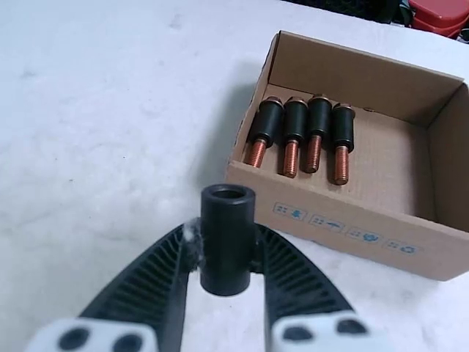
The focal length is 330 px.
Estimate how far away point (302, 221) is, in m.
0.190
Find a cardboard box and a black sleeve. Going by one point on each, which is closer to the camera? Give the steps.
Cardboard box: at (410, 242), depth ≈ 17.6 cm
Black sleeve: at (228, 237), depth ≈ 11.8 cm
Compare the depths: 11.8 < 17.6
Answer: black sleeve
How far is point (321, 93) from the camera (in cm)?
27.2
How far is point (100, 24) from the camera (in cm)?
31.3
